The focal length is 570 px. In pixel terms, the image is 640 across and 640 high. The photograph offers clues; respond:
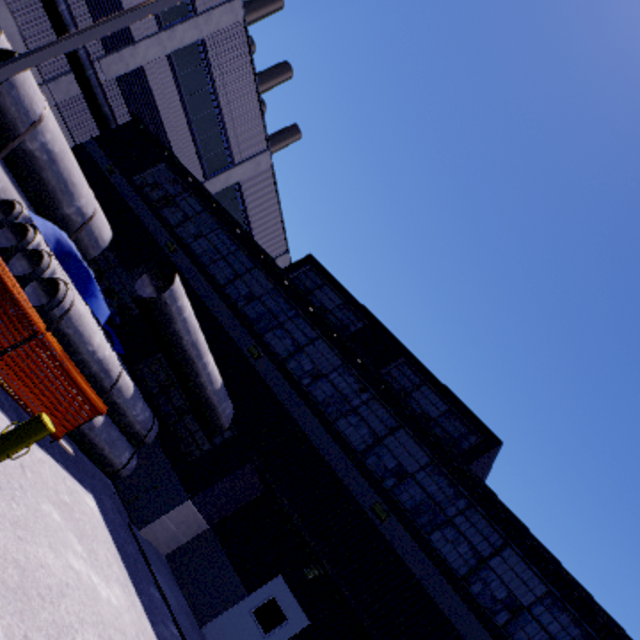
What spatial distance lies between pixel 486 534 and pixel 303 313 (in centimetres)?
836

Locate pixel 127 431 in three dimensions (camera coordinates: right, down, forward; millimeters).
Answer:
(-5058, 2967, 14343)

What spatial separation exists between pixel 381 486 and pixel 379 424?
188cm

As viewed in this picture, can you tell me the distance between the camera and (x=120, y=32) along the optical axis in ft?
88.0

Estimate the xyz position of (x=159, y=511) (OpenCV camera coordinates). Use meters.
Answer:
(-4.15, 4.98, 13.91)

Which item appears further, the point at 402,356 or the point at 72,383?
the point at 402,356

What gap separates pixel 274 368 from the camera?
16535 mm

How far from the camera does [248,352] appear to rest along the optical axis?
17.0m

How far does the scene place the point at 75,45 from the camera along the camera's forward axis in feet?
31.8

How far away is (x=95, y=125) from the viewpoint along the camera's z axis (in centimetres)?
2838

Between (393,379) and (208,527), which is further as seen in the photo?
(393,379)

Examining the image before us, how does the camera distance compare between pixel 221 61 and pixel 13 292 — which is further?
pixel 221 61

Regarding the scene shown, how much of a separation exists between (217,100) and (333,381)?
825 inches

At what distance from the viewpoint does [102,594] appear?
8029mm

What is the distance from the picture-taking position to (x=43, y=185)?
15.9 meters

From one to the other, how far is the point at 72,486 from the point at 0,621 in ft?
19.2

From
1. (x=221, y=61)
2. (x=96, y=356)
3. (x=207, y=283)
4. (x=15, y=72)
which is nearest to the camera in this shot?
(x=15, y=72)

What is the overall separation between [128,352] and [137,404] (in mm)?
3803

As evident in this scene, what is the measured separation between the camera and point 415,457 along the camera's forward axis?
47.4ft

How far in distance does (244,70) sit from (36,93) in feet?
59.5

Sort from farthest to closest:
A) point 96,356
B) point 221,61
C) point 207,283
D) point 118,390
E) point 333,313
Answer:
point 221,61 > point 333,313 > point 207,283 > point 118,390 > point 96,356

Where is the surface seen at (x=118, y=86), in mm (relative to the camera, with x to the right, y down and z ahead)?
(-9598, -10779, 28029)

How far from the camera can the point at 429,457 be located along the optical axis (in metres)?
14.4
